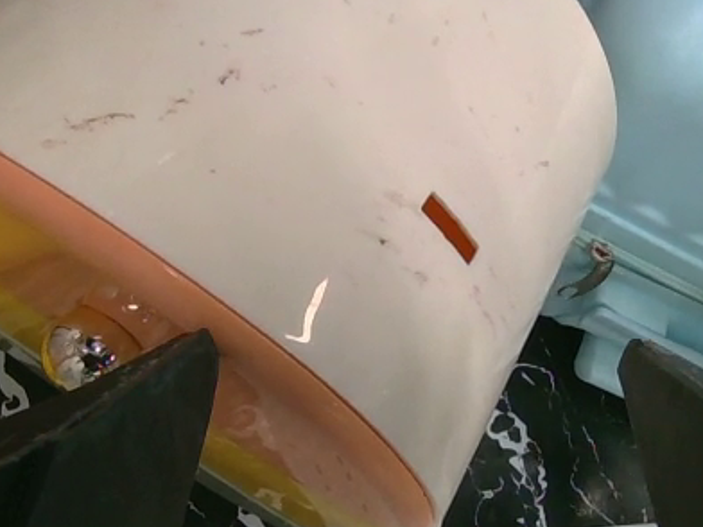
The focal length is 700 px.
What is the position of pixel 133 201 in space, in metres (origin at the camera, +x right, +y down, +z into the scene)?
(-0.047, -0.013, 0.157)

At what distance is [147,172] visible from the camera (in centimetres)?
16.0

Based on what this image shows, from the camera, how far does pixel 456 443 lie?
7.51 inches

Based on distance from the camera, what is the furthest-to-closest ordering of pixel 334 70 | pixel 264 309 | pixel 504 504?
pixel 504 504
pixel 334 70
pixel 264 309

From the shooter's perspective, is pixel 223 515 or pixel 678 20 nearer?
pixel 678 20

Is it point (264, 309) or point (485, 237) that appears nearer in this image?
point (264, 309)

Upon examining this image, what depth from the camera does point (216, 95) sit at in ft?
0.565

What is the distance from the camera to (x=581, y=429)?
0.439 m

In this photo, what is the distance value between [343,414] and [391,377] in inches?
0.60

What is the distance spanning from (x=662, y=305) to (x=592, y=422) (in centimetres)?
11.1

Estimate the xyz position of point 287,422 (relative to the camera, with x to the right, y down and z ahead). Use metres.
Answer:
(-0.016, 0.041, 0.183)

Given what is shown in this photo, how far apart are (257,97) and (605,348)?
306 millimetres

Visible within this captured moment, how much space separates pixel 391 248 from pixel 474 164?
40 millimetres

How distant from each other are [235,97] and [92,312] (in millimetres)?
69

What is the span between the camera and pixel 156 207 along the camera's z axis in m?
0.158

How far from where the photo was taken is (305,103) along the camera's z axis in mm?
178

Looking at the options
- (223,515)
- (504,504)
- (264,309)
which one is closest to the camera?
(264,309)

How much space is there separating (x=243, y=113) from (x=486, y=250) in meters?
0.075

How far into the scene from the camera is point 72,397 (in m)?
0.106

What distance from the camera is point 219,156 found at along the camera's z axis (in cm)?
16.6

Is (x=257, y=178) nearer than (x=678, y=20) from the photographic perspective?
Yes

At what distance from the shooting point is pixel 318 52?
0.604 ft

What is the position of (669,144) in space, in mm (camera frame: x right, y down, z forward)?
(140, -53, 294)
